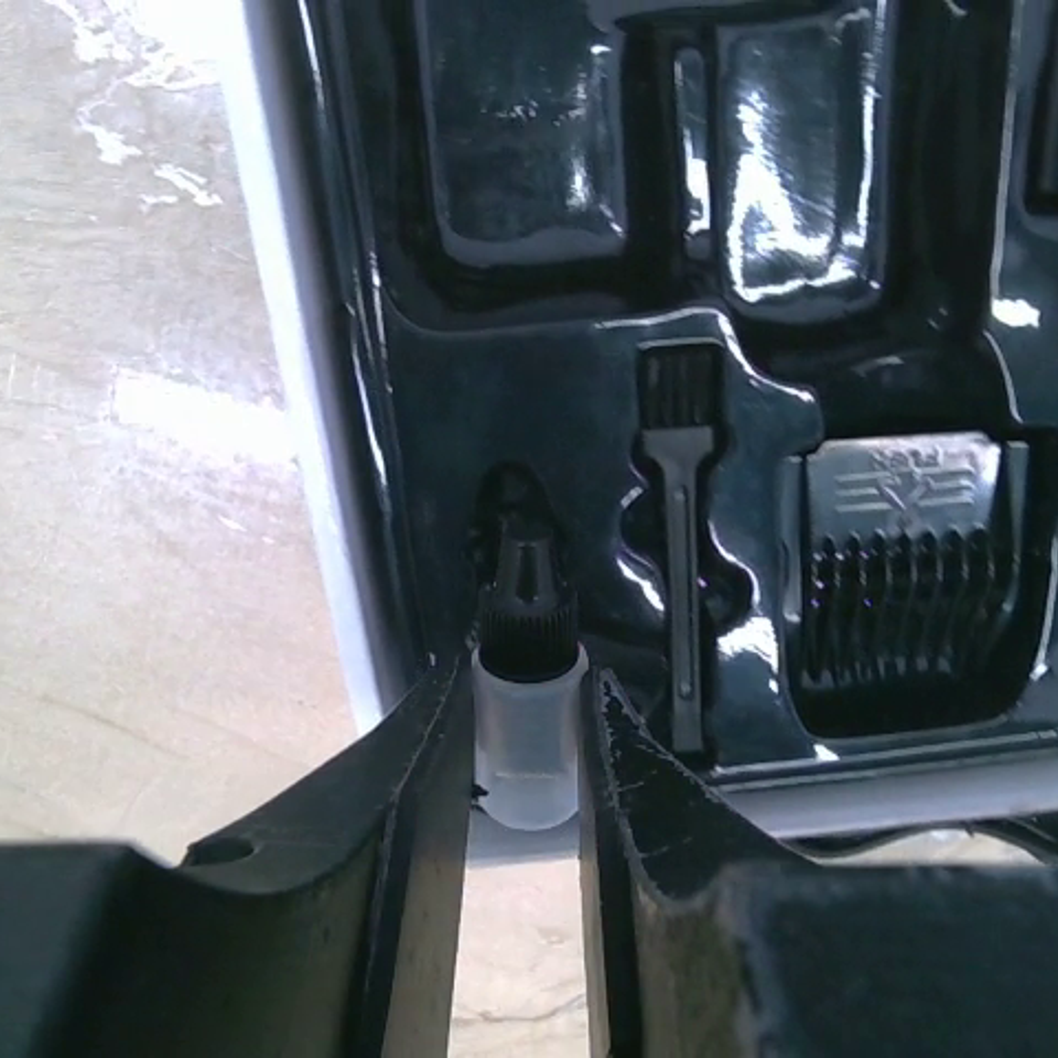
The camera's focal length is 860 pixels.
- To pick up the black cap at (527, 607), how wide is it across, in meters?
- 0.015 m
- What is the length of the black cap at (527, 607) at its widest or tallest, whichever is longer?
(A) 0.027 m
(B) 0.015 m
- (A)
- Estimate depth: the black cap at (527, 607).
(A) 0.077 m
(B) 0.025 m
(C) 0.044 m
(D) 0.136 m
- (D)
